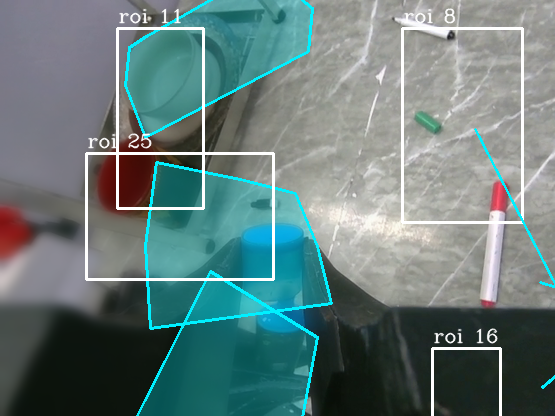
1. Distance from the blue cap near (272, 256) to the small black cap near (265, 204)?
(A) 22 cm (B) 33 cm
(B)
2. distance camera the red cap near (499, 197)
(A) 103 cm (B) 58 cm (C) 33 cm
(C)
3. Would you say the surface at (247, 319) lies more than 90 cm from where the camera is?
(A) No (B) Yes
(A)
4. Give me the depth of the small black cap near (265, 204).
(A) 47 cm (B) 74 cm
(A)
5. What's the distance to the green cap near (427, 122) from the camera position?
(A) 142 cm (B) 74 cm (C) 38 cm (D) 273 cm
(C)
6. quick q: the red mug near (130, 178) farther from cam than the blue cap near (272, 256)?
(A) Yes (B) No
(A)
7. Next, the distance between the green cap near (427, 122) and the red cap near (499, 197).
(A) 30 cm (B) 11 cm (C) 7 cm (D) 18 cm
(B)
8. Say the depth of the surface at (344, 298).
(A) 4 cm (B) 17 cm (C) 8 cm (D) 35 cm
(C)
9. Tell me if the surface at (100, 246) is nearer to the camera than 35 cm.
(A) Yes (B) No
(B)
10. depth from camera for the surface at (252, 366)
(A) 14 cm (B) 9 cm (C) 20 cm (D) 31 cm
(C)
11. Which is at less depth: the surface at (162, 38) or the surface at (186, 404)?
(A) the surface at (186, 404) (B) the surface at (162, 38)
(A)
